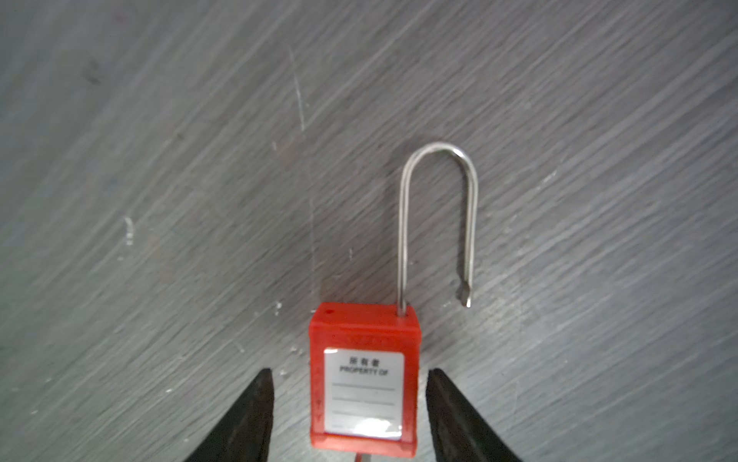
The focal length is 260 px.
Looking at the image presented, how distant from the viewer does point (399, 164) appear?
0.099m

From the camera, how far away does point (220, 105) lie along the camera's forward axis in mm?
103

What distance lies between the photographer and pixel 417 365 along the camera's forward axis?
0.091 meters

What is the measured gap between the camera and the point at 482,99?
93mm

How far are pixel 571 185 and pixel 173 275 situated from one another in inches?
6.47

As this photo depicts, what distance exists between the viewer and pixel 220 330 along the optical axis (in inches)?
4.57

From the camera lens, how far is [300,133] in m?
0.101

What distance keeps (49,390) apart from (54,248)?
0.071 metres

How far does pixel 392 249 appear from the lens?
104 mm

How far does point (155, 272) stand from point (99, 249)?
0.028 metres

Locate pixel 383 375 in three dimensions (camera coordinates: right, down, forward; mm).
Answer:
(11, 47, 91)

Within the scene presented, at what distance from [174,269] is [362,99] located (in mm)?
104

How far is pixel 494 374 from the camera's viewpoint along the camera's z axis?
4.19 inches

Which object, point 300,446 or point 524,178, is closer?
point 524,178

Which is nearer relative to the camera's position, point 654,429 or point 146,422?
point 654,429

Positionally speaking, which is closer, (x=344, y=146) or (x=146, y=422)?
(x=344, y=146)

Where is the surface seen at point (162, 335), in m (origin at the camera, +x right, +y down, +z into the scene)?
(-0.088, 0.044, 0.119)

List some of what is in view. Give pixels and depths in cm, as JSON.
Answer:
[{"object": "red padlock", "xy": [363, 375], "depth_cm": 9.2}]
